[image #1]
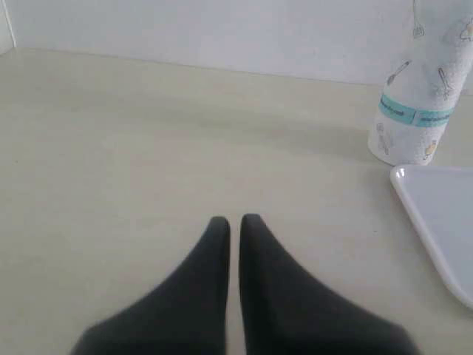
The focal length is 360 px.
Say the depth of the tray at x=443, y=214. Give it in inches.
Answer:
14.4 in.
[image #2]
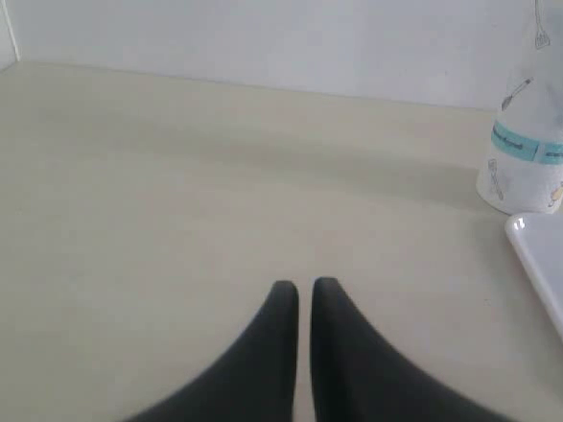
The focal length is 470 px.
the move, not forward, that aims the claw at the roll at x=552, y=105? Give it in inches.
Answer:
Right 7.9 in / up 0.6 in.
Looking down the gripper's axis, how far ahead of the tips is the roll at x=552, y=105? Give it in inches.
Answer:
11.5 in.
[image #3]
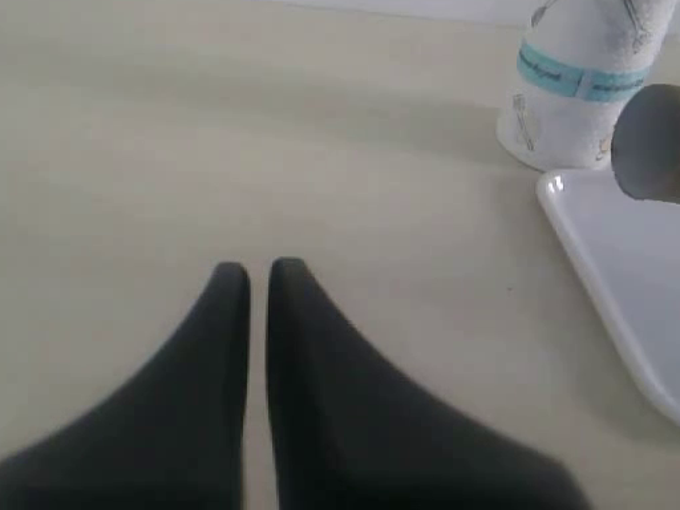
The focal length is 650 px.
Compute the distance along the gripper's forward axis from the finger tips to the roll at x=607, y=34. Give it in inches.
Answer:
11.5 in.
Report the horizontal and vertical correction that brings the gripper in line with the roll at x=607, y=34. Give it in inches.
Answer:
Right 8.0 in / up 0.3 in.
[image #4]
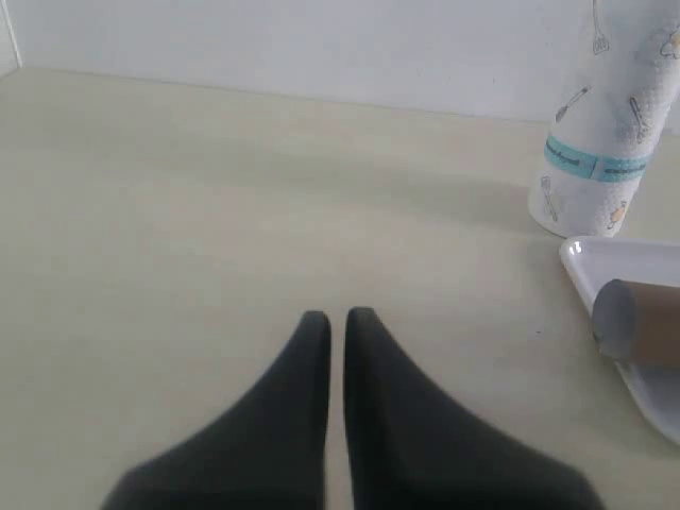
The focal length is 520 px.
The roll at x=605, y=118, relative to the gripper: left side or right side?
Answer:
Right.
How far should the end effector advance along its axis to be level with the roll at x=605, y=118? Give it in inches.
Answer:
11.6 in.
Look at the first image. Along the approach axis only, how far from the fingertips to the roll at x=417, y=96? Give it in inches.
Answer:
11.7 in.
